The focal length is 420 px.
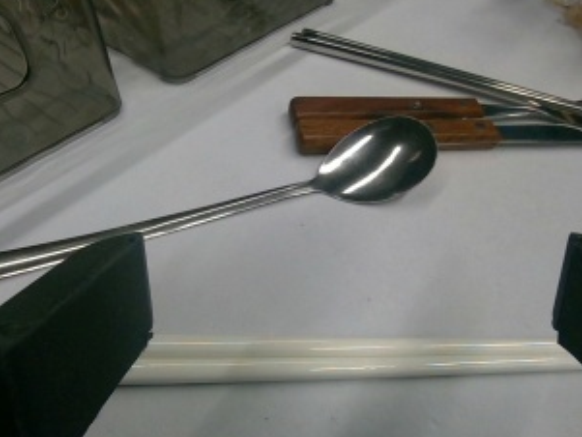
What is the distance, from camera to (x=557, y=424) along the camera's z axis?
0.405 feet

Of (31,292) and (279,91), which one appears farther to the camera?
(279,91)

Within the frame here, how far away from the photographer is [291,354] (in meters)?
0.134

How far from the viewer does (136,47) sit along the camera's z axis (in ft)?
0.718

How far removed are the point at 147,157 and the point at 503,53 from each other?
0.759 feet

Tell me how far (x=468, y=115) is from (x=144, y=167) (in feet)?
0.510

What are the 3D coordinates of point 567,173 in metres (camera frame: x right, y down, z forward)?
(0.135, -0.022, 0.196)

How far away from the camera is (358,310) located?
5.70 inches

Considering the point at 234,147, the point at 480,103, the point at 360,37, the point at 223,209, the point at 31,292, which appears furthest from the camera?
the point at 360,37

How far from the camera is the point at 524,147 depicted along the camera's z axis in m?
0.205

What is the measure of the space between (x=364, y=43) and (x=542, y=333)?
195mm

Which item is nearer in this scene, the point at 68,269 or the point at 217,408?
the point at 68,269

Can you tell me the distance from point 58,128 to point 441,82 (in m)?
0.197

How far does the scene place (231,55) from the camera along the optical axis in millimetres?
240

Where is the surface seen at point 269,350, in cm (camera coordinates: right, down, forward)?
(-0.7, 4.2, 13.4)

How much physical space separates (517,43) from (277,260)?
24.0 centimetres

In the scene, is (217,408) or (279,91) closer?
(217,408)

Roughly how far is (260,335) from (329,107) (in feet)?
0.372

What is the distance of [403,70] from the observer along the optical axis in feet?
0.781

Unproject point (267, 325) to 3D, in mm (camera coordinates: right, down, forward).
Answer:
(-7, 36, 140)

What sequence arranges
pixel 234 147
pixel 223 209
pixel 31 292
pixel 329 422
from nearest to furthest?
pixel 31 292 → pixel 329 422 → pixel 223 209 → pixel 234 147

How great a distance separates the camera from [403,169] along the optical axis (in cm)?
17.2

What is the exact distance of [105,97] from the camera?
192 millimetres
